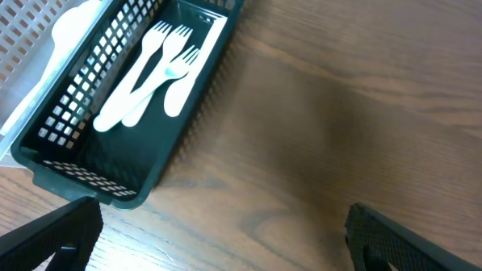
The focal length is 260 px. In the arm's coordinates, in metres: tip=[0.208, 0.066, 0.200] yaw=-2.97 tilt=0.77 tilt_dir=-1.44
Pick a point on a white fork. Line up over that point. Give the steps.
White fork: at (154, 37)
Going straight down, the gripper lands at: (214, 217)
Error right in the image: about -0.083 m
Error up in the image: about 0.224 m
Image right, in the arm's axes = (cos(yaw), sin(yaw)) = (cos(-2.97), sin(-2.97)) = (-0.985, -0.171)
Image up, in the arm's axes = (-sin(yaw), cos(yaw)) = (0.171, -0.985)
Move = error right * image right + error up * image up = -0.083 * (-0.985, -0.171) + 0.224 * (0.171, -0.985) = (0.120, -0.206) m
Goal = tip + move = (0.208, 0.066) + (0.120, -0.206) = (0.328, -0.140) m
Distance to move = sqrt(0.120^2 + (-0.206)^2) = 0.238 m
Already lined up (within 0.02 m)? 0.238 >= 0.02, so no
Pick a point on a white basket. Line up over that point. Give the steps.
White basket: at (12, 14)
Going straight down, the gripper lands at: (214, 217)
Error right in the image: about -0.238 m
Error up in the image: about 0.220 m
Image right, in the arm's axes = (cos(yaw), sin(yaw)) = (cos(-2.97), sin(-2.97)) = (-0.985, -0.171)
Image up, in the arm's axes = (-sin(yaw), cos(yaw)) = (0.171, -0.985)
Move = error right * image right + error up * image up = -0.238 * (-0.985, -0.171) + 0.220 * (0.171, -0.985) = (0.272, -0.176) m
Goal = tip + move = (0.208, 0.066) + (0.272, -0.176) = (0.480, -0.110) m
Distance to move = sqrt(0.272^2 + (-0.176)^2) = 0.324 m
Already lined up (within 0.02 m)? 0.324 >= 0.02, so no
